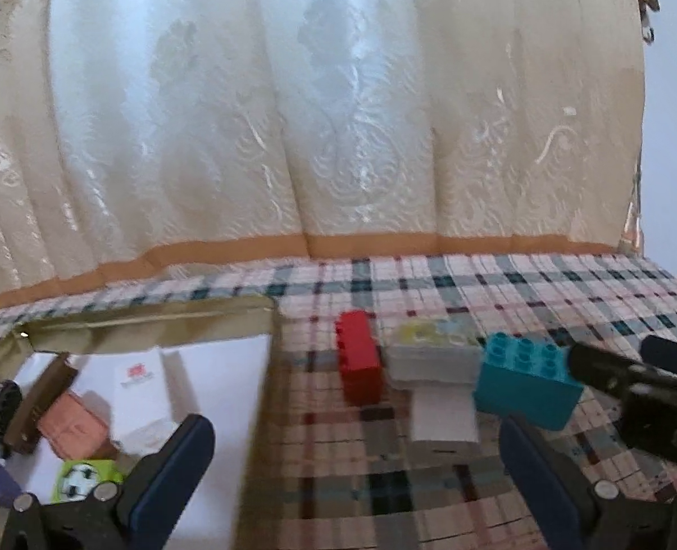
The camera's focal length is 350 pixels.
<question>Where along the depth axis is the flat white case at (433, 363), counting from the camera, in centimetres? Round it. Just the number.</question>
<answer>18</answer>
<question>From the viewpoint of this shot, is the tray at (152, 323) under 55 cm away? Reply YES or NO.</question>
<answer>YES</answer>
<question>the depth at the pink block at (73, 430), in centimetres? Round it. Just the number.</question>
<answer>15</answer>
